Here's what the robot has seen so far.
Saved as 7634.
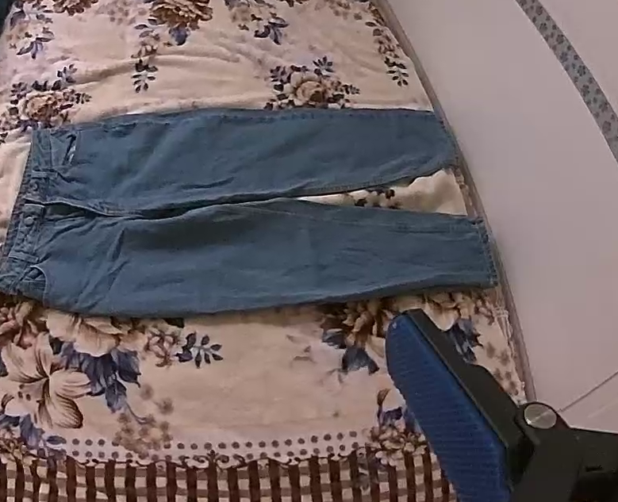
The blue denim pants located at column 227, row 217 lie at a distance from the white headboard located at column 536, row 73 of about 662 millimetres.
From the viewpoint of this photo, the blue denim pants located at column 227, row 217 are 880 millimetres away.
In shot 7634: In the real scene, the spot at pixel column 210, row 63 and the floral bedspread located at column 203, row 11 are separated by 195 millimetres, point to point.
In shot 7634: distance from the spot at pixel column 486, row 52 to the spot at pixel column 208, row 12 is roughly 688 millimetres
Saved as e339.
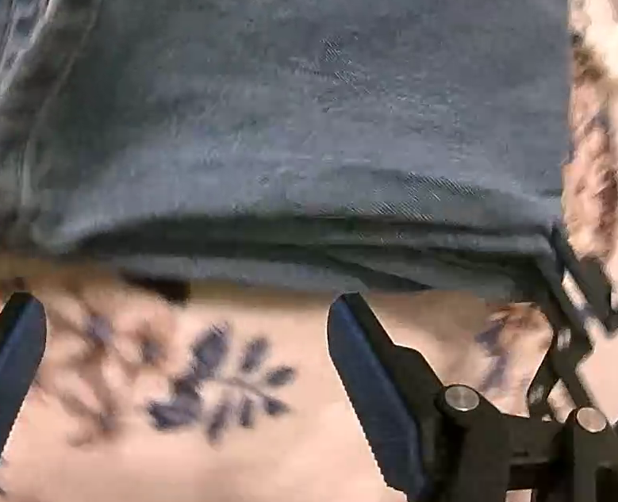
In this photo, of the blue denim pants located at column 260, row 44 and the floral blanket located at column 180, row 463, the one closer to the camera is the blue denim pants.
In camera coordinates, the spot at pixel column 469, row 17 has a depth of 209 millimetres.
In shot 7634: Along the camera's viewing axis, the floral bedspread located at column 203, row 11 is 1101 millimetres out.
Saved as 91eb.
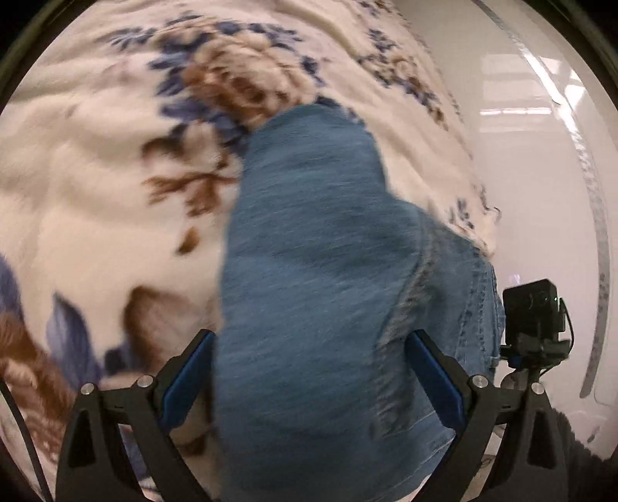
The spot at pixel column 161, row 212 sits 112 millimetres from the camera.
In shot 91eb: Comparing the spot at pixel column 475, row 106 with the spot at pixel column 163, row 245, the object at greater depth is the spot at pixel column 475, row 106.
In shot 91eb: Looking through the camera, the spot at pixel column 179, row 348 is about 110 millimetres away.
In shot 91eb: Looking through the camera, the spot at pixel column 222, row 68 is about 125 millimetres away.
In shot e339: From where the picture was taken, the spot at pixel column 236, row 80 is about 159 millimetres away.
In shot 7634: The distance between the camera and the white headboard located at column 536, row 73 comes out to 833 millimetres.
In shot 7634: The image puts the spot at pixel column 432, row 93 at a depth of 1147 millimetres.
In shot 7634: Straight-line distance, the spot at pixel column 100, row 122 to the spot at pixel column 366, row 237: 599 millimetres.
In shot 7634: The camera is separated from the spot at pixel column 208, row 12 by 1100 millimetres.
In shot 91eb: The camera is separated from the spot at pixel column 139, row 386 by 60 millimetres.
